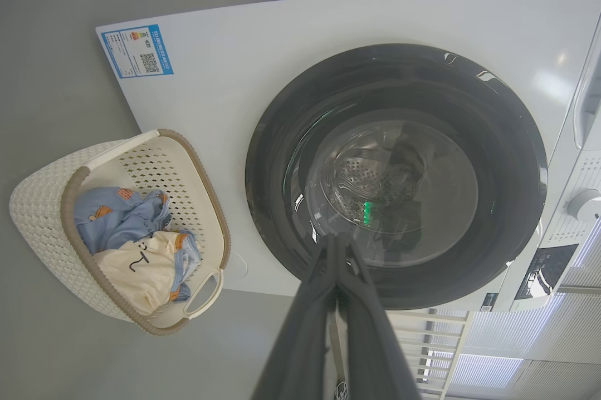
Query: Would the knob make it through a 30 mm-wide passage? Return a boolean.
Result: false
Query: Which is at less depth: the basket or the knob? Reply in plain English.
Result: The basket and the knob differ in depth, and the closer of them is the basket.
